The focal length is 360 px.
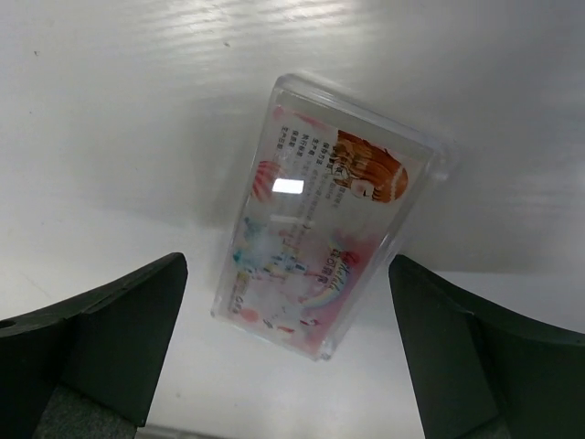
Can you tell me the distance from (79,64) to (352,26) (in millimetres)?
103

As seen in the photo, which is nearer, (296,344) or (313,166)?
(313,166)

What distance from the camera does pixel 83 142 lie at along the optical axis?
0.500 feet

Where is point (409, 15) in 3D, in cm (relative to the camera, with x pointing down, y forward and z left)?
(-5.8, 10.2, -3.1)

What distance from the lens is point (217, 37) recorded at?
0.118 meters

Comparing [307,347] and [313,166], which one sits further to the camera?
[307,347]

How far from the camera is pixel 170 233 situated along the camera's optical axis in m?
0.168

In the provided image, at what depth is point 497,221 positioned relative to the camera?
0.418ft

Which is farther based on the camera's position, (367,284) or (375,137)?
(367,284)

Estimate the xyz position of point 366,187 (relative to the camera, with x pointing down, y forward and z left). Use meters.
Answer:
(-0.011, 0.132, -0.024)

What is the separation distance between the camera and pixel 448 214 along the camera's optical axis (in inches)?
5.13

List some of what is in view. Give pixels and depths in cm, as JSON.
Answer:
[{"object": "packet", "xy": [324, 229], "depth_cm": 14.5}, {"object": "table", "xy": [137, 91], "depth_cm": 13.4}]

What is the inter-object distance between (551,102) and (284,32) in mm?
83

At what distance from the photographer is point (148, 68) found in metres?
0.129

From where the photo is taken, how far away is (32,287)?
0.719 ft

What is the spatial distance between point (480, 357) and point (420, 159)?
68mm

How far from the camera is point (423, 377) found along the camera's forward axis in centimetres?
10.9

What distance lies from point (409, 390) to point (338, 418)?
5.5 cm
